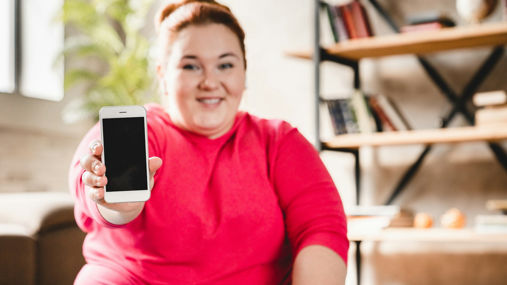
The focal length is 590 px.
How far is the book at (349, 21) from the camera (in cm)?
270.1
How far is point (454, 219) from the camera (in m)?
2.510
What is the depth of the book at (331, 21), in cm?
307.4
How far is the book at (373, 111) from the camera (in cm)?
270.5
